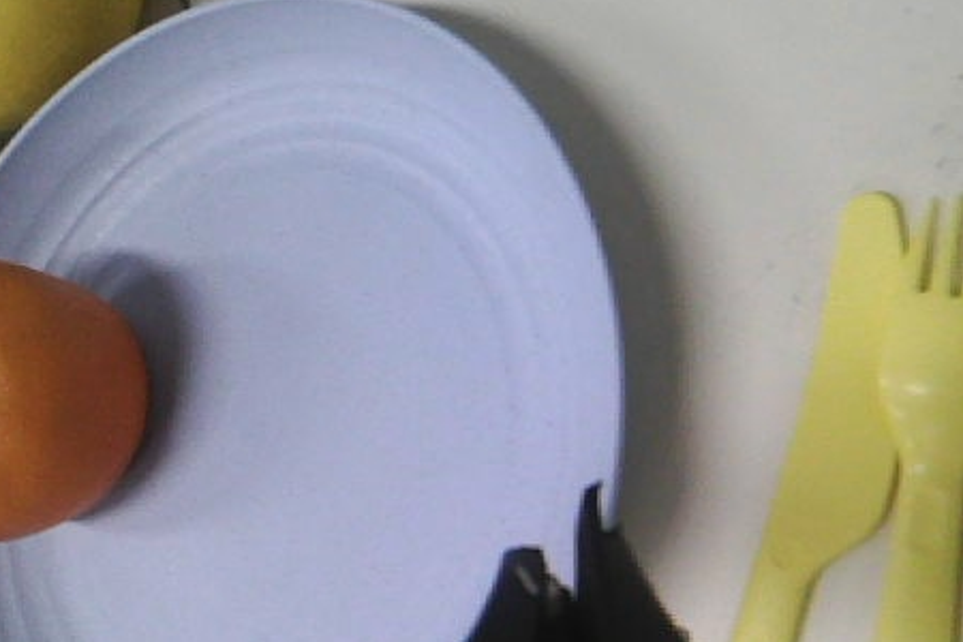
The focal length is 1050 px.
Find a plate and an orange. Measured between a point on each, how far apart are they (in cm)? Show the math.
Plate: at (330, 217), depth: about 28.3 cm
Orange: at (7, 371), depth: about 24.7 cm
Difference across the image: about 7.8 cm
Depth difference = 28.3 - 24.7 = 3.6 cm
Total distance = sqrt(difference across the image^2 + depth difference^2) = sqrt(7.8^2 + 3.6^2) = 8.6 cm
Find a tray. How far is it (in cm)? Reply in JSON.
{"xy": [754, 35], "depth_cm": 24.3}
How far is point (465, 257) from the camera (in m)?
0.264
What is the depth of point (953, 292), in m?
0.210
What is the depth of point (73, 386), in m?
0.258
